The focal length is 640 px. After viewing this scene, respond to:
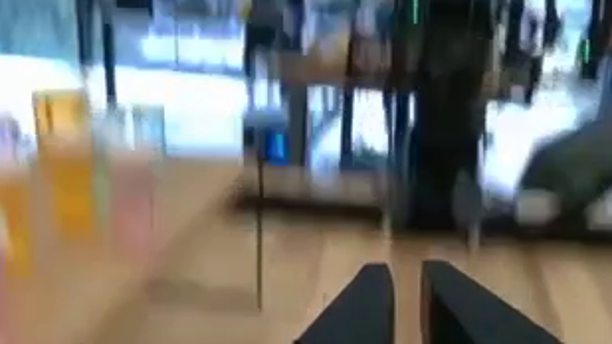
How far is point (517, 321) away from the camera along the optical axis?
0.079m

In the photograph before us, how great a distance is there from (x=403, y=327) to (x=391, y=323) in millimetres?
533

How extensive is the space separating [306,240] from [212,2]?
3813mm

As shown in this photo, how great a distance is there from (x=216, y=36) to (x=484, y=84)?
392.3cm

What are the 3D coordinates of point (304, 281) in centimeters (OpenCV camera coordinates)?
(-0.1, 11.5, 67.0)

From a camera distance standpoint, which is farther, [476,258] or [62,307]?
[476,258]

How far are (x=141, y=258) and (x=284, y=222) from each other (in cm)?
46.0

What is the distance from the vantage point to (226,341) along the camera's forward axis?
0.557 m

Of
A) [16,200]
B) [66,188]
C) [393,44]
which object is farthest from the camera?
[393,44]

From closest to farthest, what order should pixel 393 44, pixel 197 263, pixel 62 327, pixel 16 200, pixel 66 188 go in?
pixel 62 327
pixel 16 200
pixel 66 188
pixel 393 44
pixel 197 263

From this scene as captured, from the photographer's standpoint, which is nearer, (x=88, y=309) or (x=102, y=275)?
(x=88, y=309)

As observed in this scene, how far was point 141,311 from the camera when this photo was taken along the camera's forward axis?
0.600 m

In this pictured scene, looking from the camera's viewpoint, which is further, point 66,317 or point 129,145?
point 129,145

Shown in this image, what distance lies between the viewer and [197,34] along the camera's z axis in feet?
14.457

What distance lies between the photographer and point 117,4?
14.688 ft

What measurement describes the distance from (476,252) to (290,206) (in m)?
0.247

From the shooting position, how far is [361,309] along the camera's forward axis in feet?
0.278

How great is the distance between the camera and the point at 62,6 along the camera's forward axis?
15.531 feet

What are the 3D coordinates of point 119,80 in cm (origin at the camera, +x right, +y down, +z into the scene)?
(-130.6, -64.7, 461.3)

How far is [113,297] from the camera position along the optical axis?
325 mm

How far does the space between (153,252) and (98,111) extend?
4.89 inches

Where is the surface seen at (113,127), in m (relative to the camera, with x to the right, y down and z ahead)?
(-0.123, -0.028, 0.421)

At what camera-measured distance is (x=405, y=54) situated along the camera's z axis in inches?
24.34
